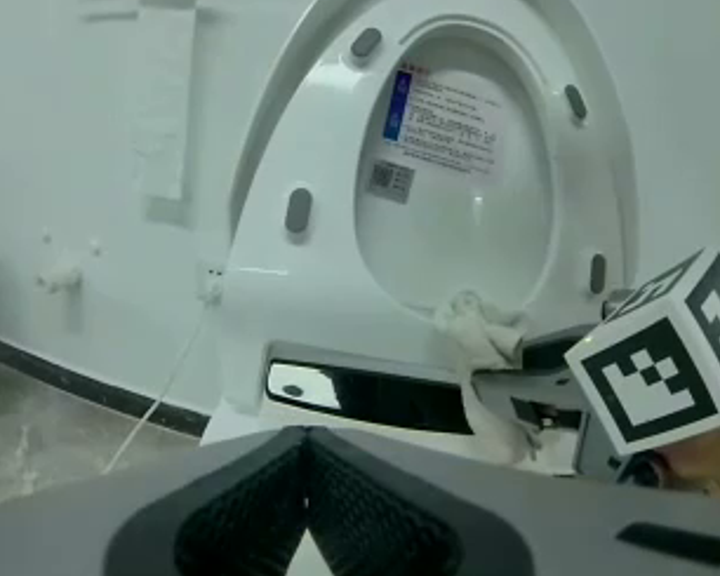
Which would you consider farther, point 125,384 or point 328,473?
point 125,384

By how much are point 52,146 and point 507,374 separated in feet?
2.74

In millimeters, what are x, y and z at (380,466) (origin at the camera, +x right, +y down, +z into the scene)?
(6, 46, 89)

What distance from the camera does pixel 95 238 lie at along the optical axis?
594 mm

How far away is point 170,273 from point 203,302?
8.6 cm

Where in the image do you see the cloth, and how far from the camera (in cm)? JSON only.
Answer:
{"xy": [481, 332], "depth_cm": 28.0}

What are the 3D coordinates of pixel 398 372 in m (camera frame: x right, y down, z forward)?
(0.040, 0.086, 0.359)

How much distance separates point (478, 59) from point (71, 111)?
0.70 metres

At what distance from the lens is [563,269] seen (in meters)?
0.33

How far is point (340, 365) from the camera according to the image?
35.3 centimetres

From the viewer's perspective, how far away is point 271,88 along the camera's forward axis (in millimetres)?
279

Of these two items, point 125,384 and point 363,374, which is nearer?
point 363,374

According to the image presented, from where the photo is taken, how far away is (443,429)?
34.9cm

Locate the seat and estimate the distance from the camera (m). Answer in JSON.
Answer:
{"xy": [311, 123], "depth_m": 0.293}

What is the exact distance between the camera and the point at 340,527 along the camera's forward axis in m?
0.09

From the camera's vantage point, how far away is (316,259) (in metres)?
0.29

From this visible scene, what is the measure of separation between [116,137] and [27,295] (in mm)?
509

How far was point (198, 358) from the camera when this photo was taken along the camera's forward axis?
70.0cm

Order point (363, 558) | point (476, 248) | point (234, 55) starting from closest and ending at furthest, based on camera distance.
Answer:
point (363, 558), point (476, 248), point (234, 55)
